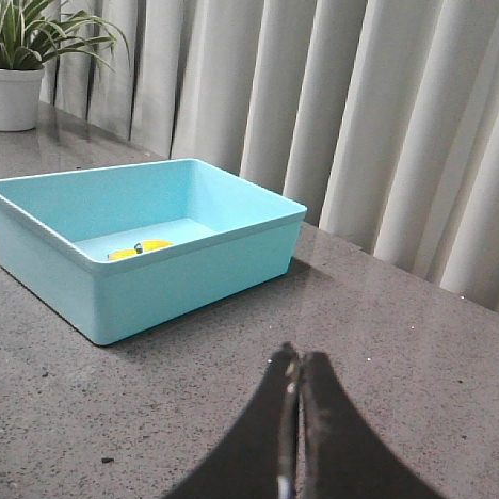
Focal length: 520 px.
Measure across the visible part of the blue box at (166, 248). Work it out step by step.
True size: about 35.5 cm
Edges: (4, 267), (297, 234)
Size in pixels = sqrt((297 - 4)^2 + (267 - 234)^2) = 295 px
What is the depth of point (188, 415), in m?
0.461
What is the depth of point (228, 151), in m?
1.049
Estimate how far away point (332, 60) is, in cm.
84.7
